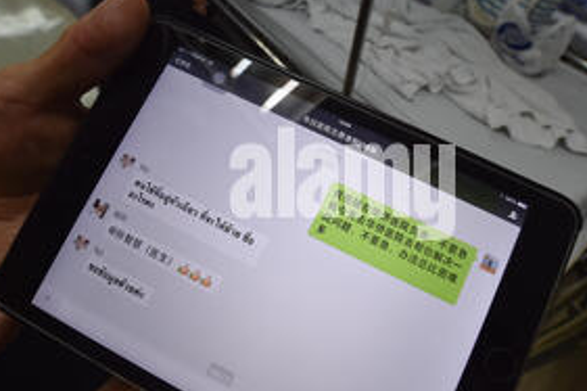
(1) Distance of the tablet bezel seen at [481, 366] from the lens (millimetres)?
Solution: roughly 176 millimetres
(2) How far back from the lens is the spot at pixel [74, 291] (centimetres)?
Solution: roughly 18.6 centimetres
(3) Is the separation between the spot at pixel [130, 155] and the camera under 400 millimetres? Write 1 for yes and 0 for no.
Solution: 1
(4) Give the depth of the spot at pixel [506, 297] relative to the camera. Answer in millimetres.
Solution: roughly 179 millimetres
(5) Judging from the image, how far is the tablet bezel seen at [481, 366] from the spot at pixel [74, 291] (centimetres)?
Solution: roughly 16.3 centimetres
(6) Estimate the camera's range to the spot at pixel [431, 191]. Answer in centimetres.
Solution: roughly 18.3 centimetres
